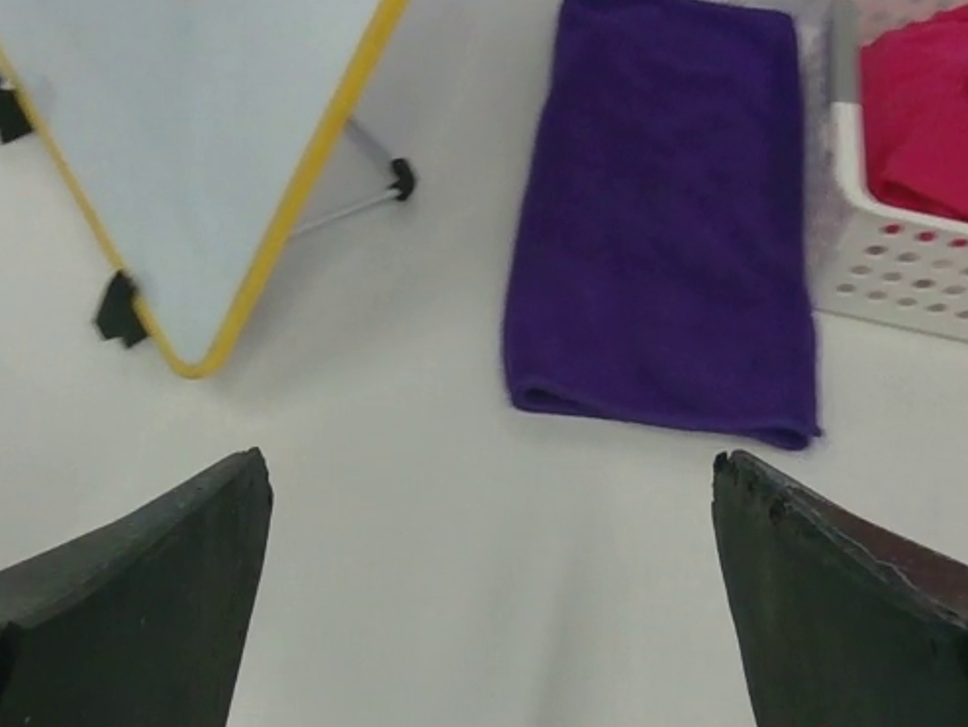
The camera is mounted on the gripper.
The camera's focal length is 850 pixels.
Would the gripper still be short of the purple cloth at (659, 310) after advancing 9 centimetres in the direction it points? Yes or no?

yes

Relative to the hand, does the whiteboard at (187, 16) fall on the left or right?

Left for the whiteboard at (187, 16).

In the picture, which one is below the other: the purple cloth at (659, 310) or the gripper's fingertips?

In the picture, the gripper's fingertips are below the purple cloth at (659, 310).

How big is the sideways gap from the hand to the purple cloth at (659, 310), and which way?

0.078 metres to the right or so.

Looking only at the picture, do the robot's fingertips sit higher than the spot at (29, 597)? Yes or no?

Yes.

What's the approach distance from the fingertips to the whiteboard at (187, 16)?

0.231 metres or so.

